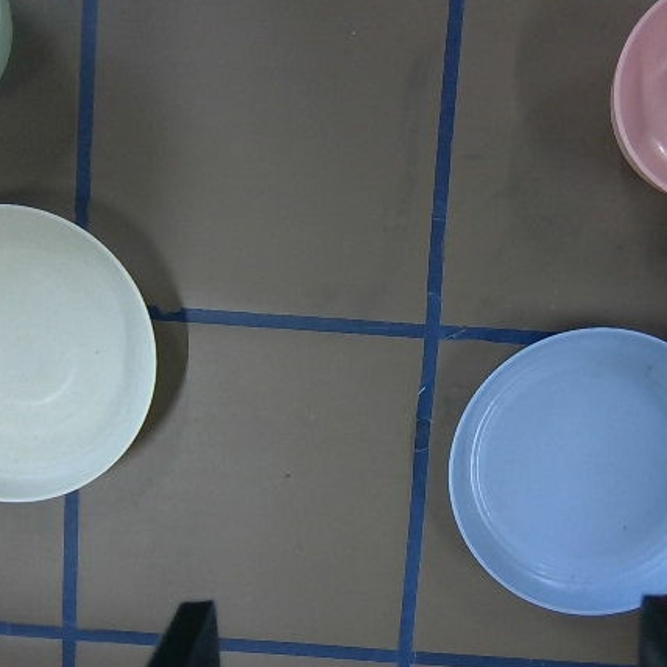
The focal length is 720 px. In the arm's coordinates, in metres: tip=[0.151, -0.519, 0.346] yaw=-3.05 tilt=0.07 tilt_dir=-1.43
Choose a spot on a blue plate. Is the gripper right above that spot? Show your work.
Blue plate: pixel (597, 472)
Spot straight below the gripper: (391, 415)
Error right in the image ≈ 0.145 m
Error up in the image ≈ -0.043 m
Image right, in the arm's axes = (cos(yaw), sin(yaw)) = (cos(-3.05), sin(-3.05)) = (-0.996, -0.091)
Image up, in the arm's axes = (-sin(yaw), cos(yaw)) = (0.091, -0.996)
Move = error right × image right + error up × image up = 0.145 × (-0.996, -0.091) + (-0.043) × (0.091, -0.996) = (-0.148, 0.030) m
New position = tip + move = (0.151, -0.519) + (-0.148, 0.030) = (0.003, -0.489) m
Distance to move = √((-0.148)² + 0.030²) = 0.151 m
Lined up (within 0.02 m)? 0.151 ≥ 0.02, so no
